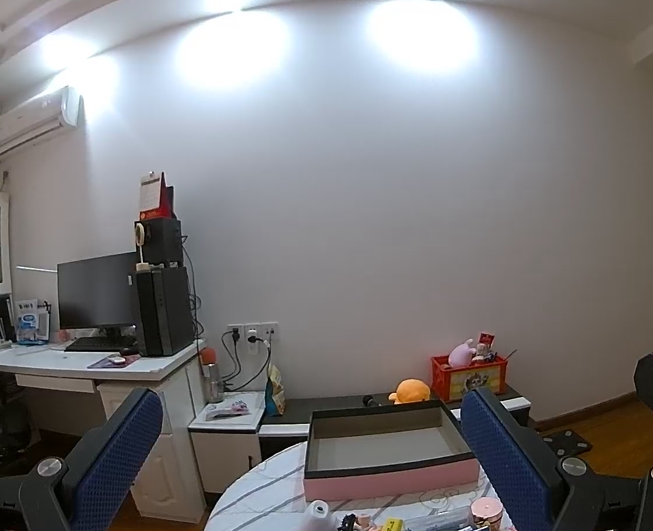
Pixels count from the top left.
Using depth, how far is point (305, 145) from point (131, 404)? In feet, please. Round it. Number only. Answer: 6
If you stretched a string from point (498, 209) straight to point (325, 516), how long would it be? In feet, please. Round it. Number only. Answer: 5
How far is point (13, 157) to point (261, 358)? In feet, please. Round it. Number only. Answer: 7
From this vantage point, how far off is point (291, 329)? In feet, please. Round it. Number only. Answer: 5
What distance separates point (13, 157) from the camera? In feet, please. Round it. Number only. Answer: 5
